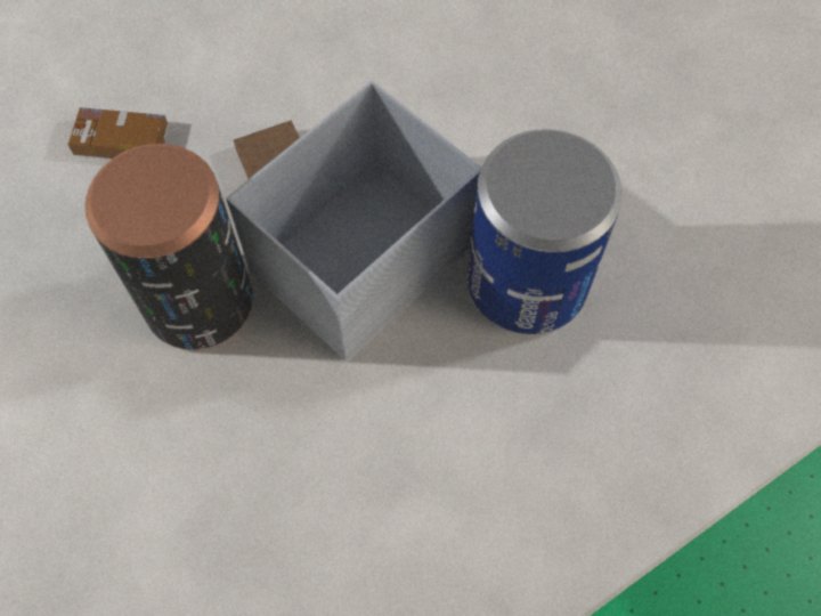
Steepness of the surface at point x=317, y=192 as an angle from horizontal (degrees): 90 deg
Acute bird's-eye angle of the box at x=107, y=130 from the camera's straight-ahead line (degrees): 84 deg
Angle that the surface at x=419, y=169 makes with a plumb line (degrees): 0 deg
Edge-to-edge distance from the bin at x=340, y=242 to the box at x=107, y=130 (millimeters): 102 millimeters
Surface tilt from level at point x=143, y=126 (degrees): 0 deg
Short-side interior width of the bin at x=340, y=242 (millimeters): 83 millimeters
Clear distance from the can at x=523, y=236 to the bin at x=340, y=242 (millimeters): 4 millimeters
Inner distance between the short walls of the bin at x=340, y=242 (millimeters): 107 millimeters
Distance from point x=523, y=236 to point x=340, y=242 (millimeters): 158 millimeters
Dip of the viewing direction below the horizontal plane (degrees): 64 deg
